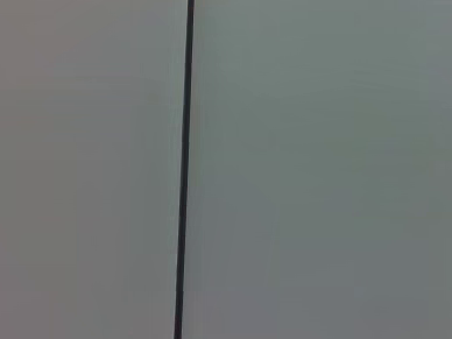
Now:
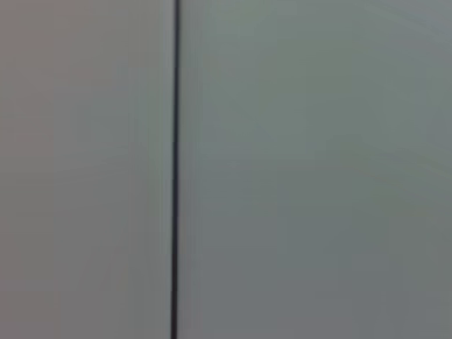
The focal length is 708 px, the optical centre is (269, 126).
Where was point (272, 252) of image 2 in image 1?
[273, 196]
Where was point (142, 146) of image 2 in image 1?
[137, 78]
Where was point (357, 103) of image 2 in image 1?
[370, 40]
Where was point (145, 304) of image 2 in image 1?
[136, 247]
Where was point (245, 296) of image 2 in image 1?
[243, 242]
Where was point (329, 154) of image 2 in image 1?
[338, 94]
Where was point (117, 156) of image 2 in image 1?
[109, 88]
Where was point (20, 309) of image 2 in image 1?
[1, 246]
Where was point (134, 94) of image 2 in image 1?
[129, 21]
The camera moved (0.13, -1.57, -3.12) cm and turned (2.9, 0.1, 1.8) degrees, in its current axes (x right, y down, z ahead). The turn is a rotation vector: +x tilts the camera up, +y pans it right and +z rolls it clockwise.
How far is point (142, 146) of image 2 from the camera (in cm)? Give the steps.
Match in image 1: (137, 78)
Lens distortion: small
Corrected for the turn = (137, 78) rotated by (-2.9, -0.1, -1.8) degrees = (135, 118)
Disparity in y = 118 - 146 = -28 px
Pixels from centre = 118 - 126 = -8 px
Depth = (focal length × move down - pixels from centre × move ahead) / disparity = (708 × (-1.57) - (-8) × (-3.12)) / (-28) = (-1111.56 - 24.96) / (-28) = -1136.52 / (-28) = 40.6 cm
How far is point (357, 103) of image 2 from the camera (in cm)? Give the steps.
Match in image 1: (370, 40)
Lens distortion: small
Corrected for the turn = (370, 40) rotated by (-2.9, -0.1, -1.8) degrees = (366, 73)
Disparity in y = 73 - 103 = -30 px
Pixels from centre = 73 - 126 = -53 px
Depth = (focal length × move down - pixels from centre × move ahead) / disparity = (708 × (-1.57) - (-53) × (-3.12)) / (-30) = (-1111.56 - 165.36) / (-30) = -1276.92 / (-30) = 42.6 cm
